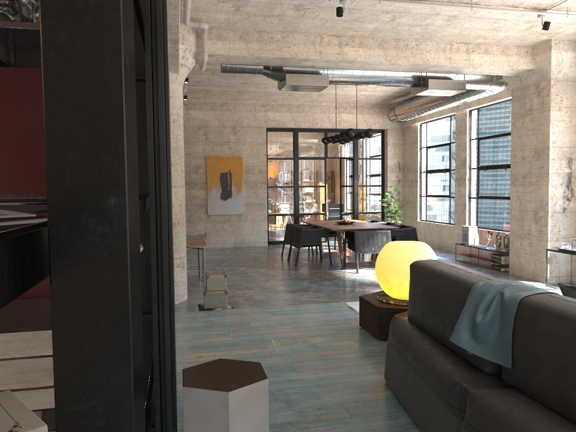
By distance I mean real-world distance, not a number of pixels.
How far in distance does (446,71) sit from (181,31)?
13.5ft

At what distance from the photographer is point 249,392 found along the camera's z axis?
71.9 inches

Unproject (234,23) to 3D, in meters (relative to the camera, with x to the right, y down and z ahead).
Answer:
(-0.70, -2.50, 6.48)

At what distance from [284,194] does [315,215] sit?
1.05m

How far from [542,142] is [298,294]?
14.6ft

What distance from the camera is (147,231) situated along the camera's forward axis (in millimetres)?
2157

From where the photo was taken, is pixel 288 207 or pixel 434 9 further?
pixel 288 207

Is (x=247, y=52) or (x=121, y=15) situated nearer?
(x=121, y=15)

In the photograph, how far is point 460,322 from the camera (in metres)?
1.89

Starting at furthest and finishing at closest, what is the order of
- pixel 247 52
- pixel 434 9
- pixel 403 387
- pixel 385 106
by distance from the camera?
pixel 385 106 > pixel 247 52 > pixel 434 9 > pixel 403 387

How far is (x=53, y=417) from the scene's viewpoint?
1.18 m

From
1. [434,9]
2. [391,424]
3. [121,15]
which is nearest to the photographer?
[121,15]

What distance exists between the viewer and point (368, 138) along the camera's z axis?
45.6 ft

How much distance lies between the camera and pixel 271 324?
390 centimetres

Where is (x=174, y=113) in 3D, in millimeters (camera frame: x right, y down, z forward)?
(-1489, -1342, 6523)

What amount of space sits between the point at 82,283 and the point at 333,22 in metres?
6.74

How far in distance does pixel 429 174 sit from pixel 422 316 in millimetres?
10697

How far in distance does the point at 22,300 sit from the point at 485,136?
33.2 ft

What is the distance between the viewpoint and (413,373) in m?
2.27

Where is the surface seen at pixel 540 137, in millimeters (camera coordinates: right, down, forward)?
(3945, -1224, 7784)

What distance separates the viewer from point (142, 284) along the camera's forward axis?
2.16m

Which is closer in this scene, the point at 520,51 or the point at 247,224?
the point at 520,51

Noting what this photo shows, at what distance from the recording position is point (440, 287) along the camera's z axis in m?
2.22
